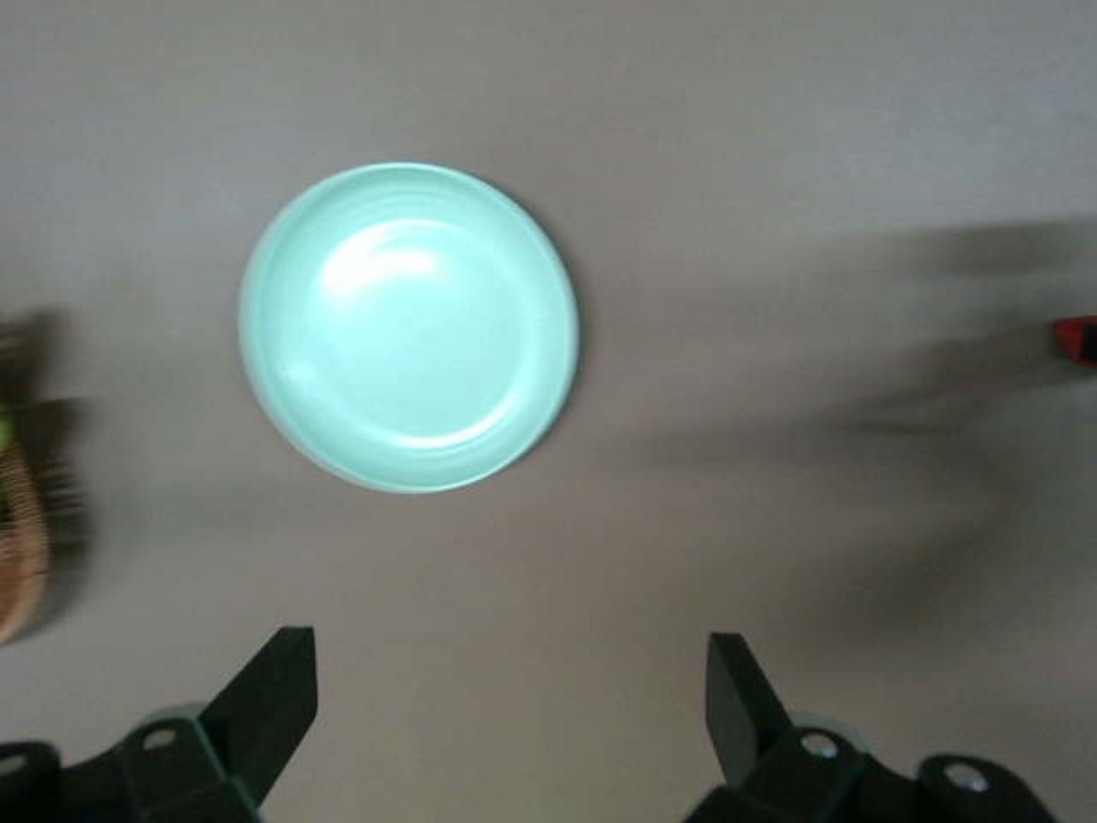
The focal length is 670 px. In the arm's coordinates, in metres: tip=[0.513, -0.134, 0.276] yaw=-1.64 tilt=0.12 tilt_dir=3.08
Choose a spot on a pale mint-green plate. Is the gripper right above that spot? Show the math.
Pale mint-green plate: at (408, 321)
Going straight down, the gripper lands at: (537, 433)
Offset right in the image ≈ -0.080 m
Offset up in the image ≈ 0.071 m
Image right, in the arm's axes = (cos(yaw), sin(yaw)) = (cos(-1.64), sin(-1.64)) = (-0.069, -0.998)
Image up, in the arm's axes = (-sin(yaw), cos(yaw)) = (0.998, -0.069)
Move = offset right × image right + offset up × image up = -0.080 × (-0.069, -0.998) + 0.071 × (0.998, -0.069) = (0.076, 0.075) m
Goal = tip + move = (0.513, -0.134) + (0.076, 0.075) = (0.589, -0.059) m
Length of the move = √(0.076² + 0.075²) = 0.107 m
Lined up (within 0.02 m)? 0.107 ≥ 0.02, so no
